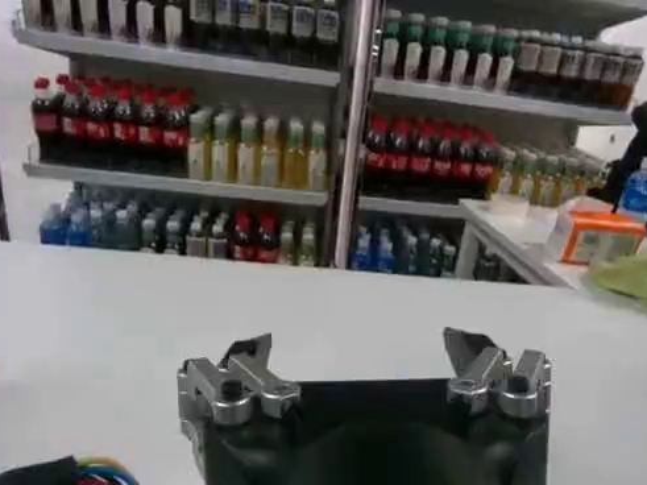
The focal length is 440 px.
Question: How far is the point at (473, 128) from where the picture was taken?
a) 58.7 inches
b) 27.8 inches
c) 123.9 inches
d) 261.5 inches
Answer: a

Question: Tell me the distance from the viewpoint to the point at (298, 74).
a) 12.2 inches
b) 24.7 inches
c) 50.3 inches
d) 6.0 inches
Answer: c

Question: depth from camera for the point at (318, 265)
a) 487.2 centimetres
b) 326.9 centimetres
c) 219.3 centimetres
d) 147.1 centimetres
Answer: d

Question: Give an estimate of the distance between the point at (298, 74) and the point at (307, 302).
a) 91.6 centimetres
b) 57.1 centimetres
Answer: a

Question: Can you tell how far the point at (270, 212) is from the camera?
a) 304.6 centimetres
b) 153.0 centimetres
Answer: b

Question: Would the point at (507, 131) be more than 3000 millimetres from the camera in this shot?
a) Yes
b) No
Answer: b

